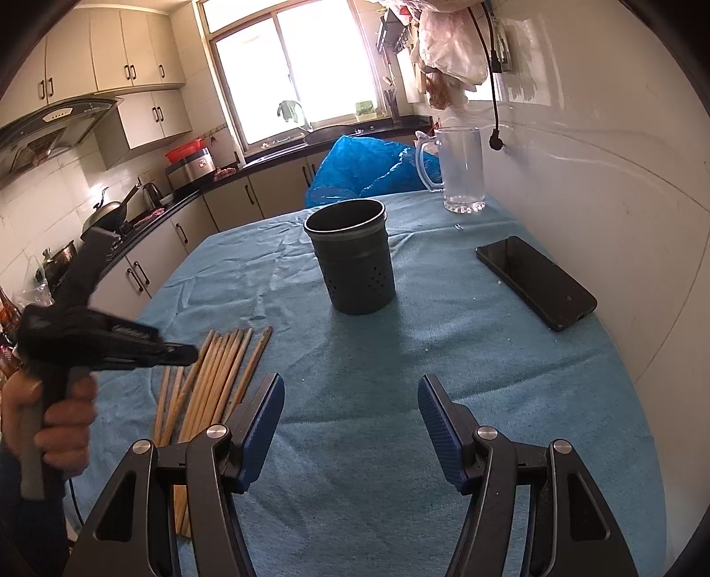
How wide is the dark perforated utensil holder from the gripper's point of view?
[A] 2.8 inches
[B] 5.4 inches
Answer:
A
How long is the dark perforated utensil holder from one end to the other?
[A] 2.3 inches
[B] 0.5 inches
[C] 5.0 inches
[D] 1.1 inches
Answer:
C
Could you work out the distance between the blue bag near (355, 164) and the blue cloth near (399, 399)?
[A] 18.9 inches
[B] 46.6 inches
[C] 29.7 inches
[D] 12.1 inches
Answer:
C
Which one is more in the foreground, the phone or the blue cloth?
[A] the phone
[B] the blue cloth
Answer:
B
